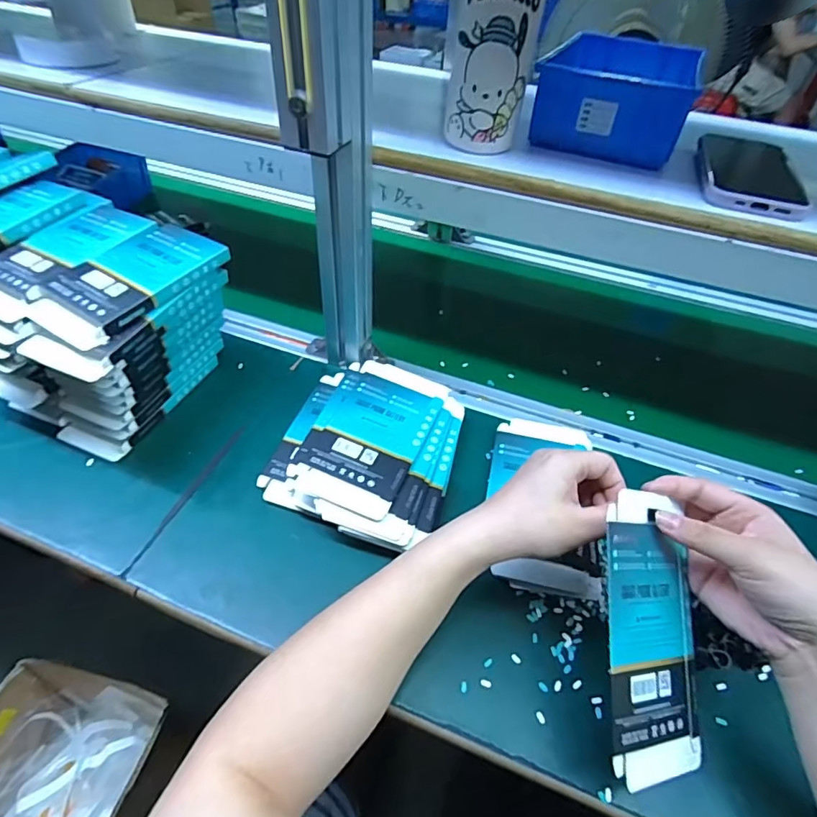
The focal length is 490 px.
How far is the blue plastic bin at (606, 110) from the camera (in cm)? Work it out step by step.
Edges: (536, 64), (700, 92)
True span ~ 16.1 cm
Apparent span = sqrt((700 - 536)**2 + (92 - 64)**2) = 166 px
Distance from the camera = focal length * true span / apparent span = 490 * 16.1 / 166 = 47.5 cm
